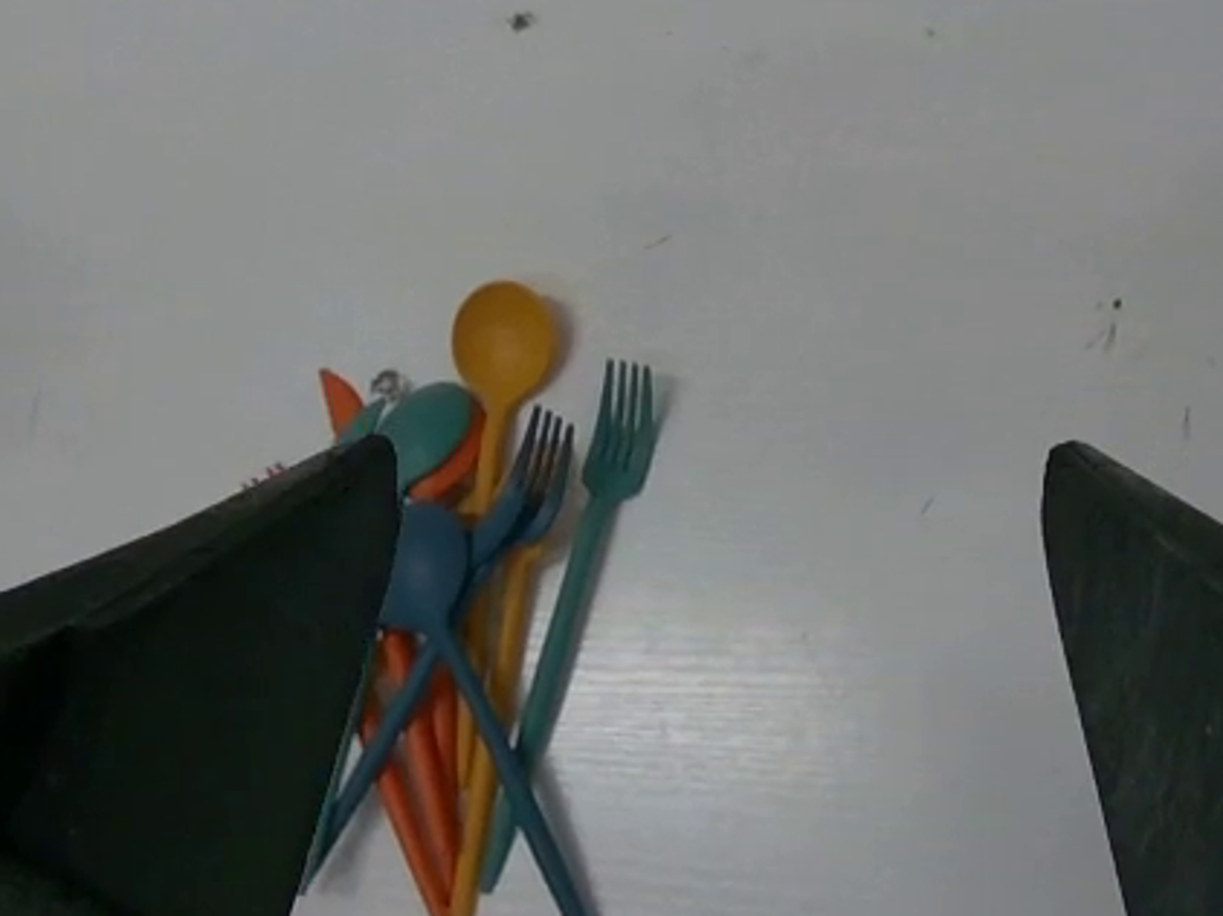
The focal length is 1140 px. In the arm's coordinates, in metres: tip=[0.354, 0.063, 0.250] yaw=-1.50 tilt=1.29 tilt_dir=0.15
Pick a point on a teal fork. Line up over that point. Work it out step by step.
Teal fork: at (621, 450)
Going straight down, the gripper lands at: (933, 668)
Gap right in the image ≈ -0.106 m
Gap up in the image ≈ 0.077 m
Image right, in the arm's axes = (cos(yaw), sin(yaw)) = (cos(-1.50), sin(-1.50)) = (0.071, -0.997)
Image up, in the arm's axes = (-sin(yaw), cos(yaw)) = (0.997, 0.071)
Move = gap right × image right + gap up × image up = -0.106 × (0.071, -0.997) + 0.077 × (0.997, 0.071) = (0.069, 0.111) m
New position = tip + move = (0.354, 0.063) + (0.069, 0.111) = (0.423, 0.174) m
Distance to move = √(0.069² + 0.111²) = 0.131 m
Lined up already (within 0.02 m)? 0.131 ≥ 0.02, so no
